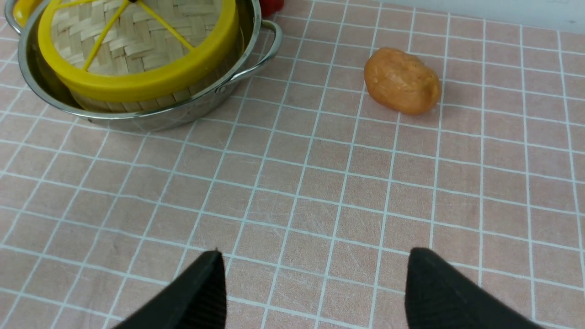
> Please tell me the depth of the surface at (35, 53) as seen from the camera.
48.7 centimetres.
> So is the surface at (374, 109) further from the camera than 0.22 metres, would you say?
Yes.
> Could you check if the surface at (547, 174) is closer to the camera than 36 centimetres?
No.
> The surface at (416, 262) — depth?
10.9 centimetres.
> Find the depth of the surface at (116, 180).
47.0 centimetres.
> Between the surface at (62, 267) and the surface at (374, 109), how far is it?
38.3 centimetres.
